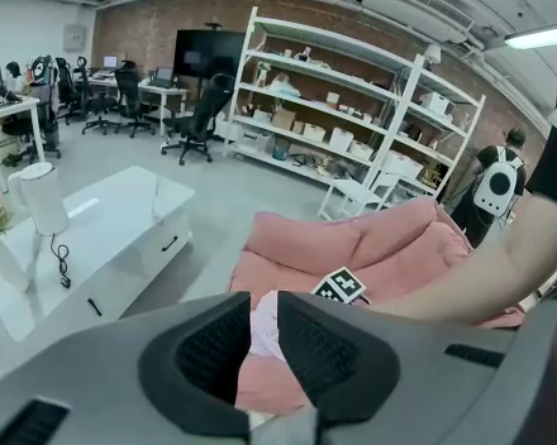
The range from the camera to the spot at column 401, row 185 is two hundred fifty-three centimetres.
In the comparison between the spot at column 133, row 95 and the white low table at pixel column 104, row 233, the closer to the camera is the white low table at pixel column 104, row 233.
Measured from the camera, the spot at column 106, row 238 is sixty-two centimetres away.
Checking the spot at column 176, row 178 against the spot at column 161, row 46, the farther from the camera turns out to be the spot at column 161, row 46.
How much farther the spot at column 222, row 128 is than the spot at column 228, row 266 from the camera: one hundred seventy-nine centimetres.
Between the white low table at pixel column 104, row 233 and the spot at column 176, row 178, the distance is one hundred forty-five centimetres.
